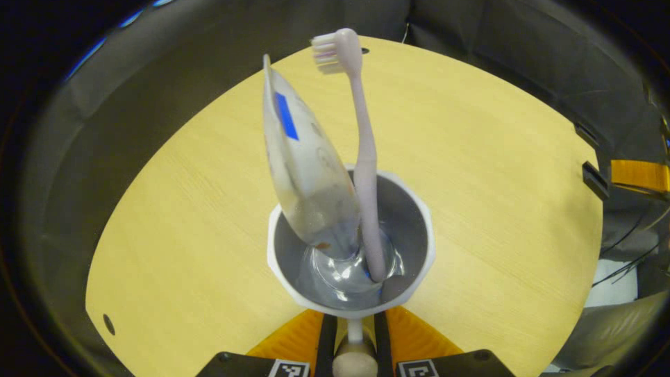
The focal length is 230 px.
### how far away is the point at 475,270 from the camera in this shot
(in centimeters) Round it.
about 17 cm

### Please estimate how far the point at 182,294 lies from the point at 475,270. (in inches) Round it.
about 13 in

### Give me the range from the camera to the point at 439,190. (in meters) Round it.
about 0.22 m

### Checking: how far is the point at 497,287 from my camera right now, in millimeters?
about 159 mm

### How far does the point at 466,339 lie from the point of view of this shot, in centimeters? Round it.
about 14 cm

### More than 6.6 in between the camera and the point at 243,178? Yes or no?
yes

